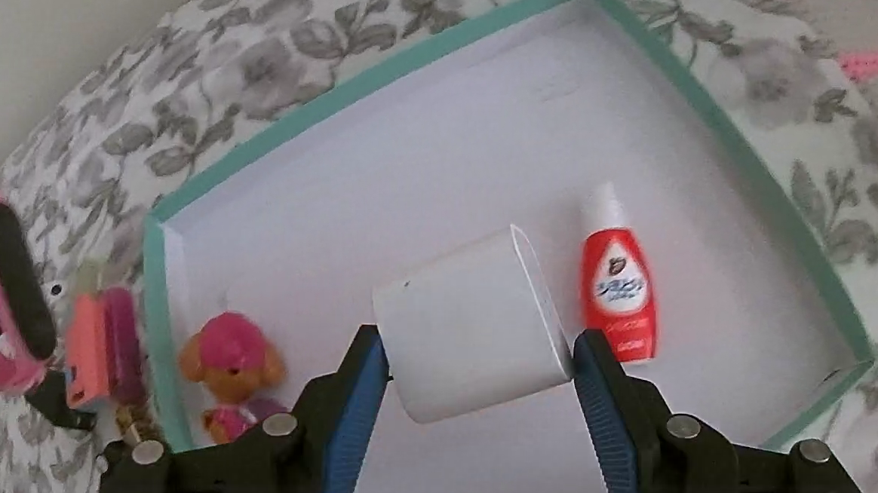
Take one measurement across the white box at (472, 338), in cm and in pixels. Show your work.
Real size ≈ 3.8 cm
Edge pixels: (440, 258), (498, 404)
Size in the image = √((498 - 440)² + (404 - 258)²) = 157 px
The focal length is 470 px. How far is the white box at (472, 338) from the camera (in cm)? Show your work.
Distance from the camera = focal length · real size / size in the image = 470 · 3.8 / 157 = 11.4 cm
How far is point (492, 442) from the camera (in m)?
0.166
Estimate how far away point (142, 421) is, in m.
0.195
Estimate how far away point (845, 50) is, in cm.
21.1
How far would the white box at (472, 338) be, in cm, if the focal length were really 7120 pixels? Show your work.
Distance from the camera = focal length · real size / size in the image = 7120 · 3.8 / 157 = 172.3 cm
